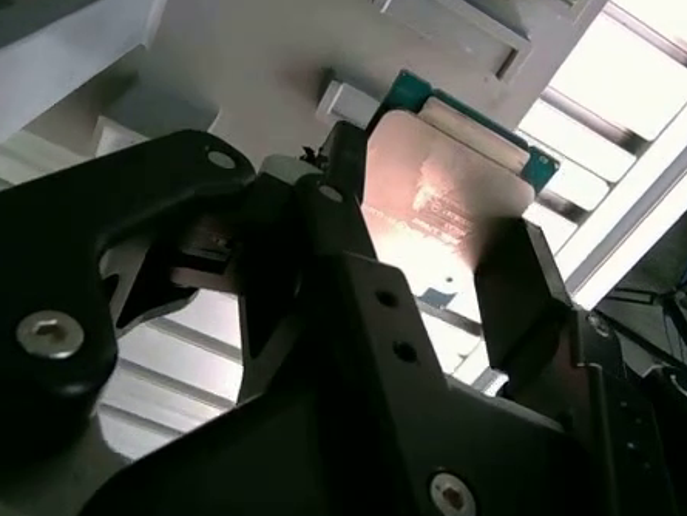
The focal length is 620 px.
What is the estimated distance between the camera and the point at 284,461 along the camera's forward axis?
68 mm

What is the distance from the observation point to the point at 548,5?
0.19 meters

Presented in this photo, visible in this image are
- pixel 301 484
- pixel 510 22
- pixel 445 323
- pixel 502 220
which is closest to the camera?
pixel 301 484

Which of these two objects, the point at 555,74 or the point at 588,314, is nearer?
the point at 588,314

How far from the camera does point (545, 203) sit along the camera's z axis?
27.2 cm

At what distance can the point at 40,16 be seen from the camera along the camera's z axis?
0.501 ft

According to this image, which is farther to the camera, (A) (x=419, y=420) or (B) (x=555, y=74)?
(B) (x=555, y=74)

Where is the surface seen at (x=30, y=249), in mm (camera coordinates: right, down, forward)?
(-37, -1, 75)

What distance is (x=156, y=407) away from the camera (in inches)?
14.38

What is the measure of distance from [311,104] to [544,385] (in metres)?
0.17

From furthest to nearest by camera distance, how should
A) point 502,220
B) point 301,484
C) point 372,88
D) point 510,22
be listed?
point 372,88 > point 510,22 > point 502,220 > point 301,484

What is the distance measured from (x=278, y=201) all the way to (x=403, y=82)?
4.3 centimetres

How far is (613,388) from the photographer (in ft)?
0.31

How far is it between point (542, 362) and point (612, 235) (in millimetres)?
182

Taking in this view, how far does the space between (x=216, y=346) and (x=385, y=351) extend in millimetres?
272

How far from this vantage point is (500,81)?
219 mm

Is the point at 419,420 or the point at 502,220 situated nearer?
the point at 419,420

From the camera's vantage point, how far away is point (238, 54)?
0.777ft

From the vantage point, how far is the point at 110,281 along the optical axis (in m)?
0.09

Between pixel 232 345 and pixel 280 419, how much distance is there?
0.27 meters

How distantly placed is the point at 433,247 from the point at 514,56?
101 mm

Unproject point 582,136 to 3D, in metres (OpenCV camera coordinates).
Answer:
(0.101, -0.051, 0.250)

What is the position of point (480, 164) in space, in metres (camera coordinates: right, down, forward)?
(0.033, -0.022, 0.142)
